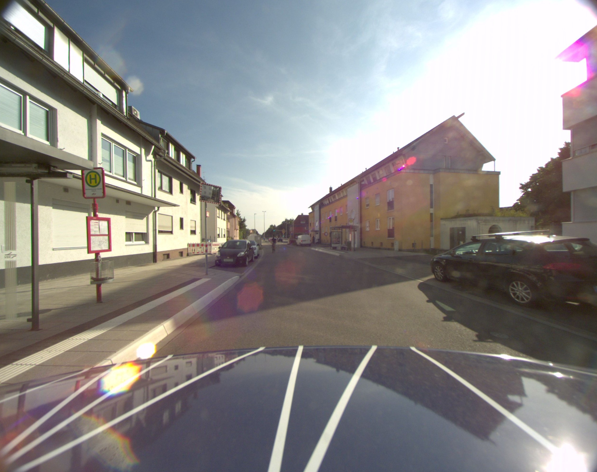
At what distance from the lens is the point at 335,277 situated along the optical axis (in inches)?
348

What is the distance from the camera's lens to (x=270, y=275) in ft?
32.4

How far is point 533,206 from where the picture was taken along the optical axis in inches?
900

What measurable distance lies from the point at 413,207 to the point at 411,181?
2.44 metres

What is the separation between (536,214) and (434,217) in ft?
38.7

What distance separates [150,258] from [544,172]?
36.8 metres

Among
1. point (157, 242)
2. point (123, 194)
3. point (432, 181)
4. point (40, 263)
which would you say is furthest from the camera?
point (432, 181)

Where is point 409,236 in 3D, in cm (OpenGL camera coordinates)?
(1043, -2, -2018)

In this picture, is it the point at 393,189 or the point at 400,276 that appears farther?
the point at 393,189

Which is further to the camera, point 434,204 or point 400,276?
point 434,204

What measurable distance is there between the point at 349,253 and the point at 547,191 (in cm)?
2191

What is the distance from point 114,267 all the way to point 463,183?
2672cm

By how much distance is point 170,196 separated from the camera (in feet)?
50.1

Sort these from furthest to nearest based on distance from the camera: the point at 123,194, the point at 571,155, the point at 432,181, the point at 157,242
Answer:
the point at 432,181, the point at 157,242, the point at 571,155, the point at 123,194

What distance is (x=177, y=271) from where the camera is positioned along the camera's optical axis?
10.2 metres

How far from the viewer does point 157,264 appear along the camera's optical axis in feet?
42.8

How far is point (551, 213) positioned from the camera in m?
22.1

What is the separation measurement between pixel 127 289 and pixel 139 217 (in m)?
6.33

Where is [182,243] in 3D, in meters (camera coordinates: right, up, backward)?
(-8.90, -0.54, -16.85)

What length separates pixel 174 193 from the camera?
16069mm

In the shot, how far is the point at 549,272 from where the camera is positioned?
13.3 feet

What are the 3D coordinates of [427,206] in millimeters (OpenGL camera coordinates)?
(12333, 2785, -20517)

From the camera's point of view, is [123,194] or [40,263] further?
[123,194]
